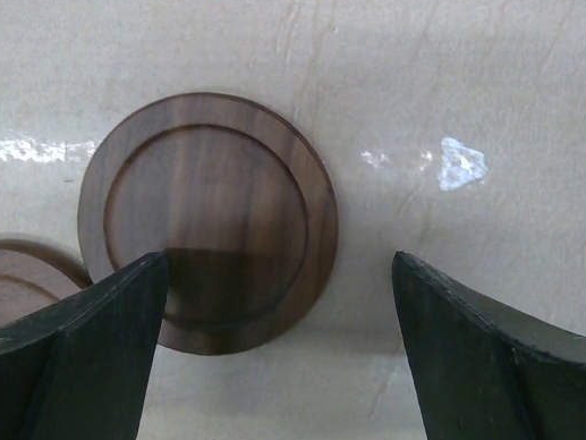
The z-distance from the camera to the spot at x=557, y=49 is 14.3 centimetres.
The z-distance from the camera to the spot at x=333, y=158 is 15.1 centimetres.
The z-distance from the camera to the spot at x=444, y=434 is 10.5 centimetres.
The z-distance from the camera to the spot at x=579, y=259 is 15.2 centimetres.
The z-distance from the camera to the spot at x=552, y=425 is 6.4 centimetres.
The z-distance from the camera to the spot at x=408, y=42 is 14.4 centimetres.
